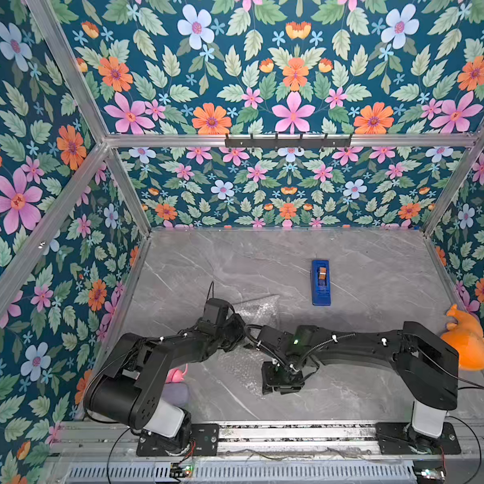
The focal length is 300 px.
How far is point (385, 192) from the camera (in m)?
1.136
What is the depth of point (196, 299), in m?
1.019
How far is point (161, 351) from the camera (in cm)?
48.2
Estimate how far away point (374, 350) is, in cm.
50.9
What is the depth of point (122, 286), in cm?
109.7
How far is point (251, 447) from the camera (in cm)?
74.2
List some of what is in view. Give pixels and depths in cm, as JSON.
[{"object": "blue tape dispenser", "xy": [320, 268], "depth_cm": 101.1}]
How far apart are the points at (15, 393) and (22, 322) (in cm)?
15.3
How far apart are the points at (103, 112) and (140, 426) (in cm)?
88.2
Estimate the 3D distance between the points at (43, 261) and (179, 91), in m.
0.583
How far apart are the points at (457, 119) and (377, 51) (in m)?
0.349
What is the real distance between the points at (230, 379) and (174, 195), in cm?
70.1
